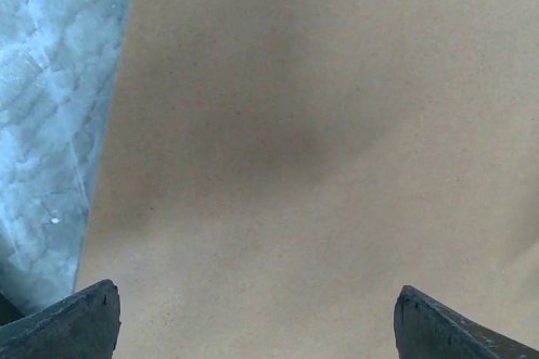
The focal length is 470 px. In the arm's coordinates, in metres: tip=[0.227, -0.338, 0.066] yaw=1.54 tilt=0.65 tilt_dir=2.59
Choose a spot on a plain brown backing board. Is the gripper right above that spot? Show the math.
Plain brown backing board: at (431, 131)
Where the gripper would land: (217, 240)
Error right in the picture ≈ 0.097 m
Error up in the picture ≈ 0.042 m
Picture right, in the arm's axes = (cos(yaw), sin(yaw)) = (cos(1.54), sin(1.54)) = (0.031, 1.000)
Picture up, in the arm's axes = (-sin(yaw), cos(yaw)) = (-1.000, 0.031)
Move = error right * picture right + error up * picture up = 0.097 * (0.031, 1.000) + 0.042 * (-1.000, 0.031) = (-0.039, 0.098) m
Target = tip + move = (0.227, -0.338) + (-0.039, 0.098) = (0.188, -0.240) m
Distance to move = sqrt((-0.039)^2 + 0.098^2) = 0.105 m
Lined up (within 0.02 m)? 0.105 >= 0.02, so no
